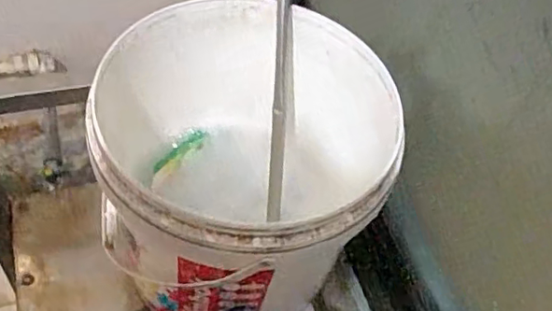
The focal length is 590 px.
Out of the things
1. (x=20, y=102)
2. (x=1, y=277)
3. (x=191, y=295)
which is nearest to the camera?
(x=191, y=295)

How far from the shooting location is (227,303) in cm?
60.0

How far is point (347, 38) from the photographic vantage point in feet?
2.142

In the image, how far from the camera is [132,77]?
773 mm

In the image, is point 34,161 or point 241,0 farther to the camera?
point 34,161

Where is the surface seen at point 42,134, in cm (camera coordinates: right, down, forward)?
(-49.5, -4.4, 122.0)

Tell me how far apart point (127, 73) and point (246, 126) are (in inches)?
7.19

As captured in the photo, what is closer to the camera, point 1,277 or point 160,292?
point 160,292

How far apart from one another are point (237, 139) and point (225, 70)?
0.121 m

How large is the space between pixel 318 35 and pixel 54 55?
0.600 m

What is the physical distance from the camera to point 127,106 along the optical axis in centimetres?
81.2

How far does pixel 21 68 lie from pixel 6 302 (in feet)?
2.273

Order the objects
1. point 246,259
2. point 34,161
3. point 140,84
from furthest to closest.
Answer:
point 34,161
point 140,84
point 246,259

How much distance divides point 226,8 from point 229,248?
0.310m

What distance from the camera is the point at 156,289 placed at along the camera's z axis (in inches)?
25.97

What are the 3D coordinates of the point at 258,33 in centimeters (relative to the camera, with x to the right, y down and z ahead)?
(-2.2, -15.0, 71.7)

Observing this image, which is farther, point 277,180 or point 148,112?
point 148,112

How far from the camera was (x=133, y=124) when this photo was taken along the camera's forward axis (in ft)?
2.726

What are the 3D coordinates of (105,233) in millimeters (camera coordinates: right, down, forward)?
(-198, 90, 672)

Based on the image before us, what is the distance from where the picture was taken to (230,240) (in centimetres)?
48.9

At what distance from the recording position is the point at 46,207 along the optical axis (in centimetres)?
83.6

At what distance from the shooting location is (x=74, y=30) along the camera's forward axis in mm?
1017

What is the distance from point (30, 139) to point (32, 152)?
0.145ft
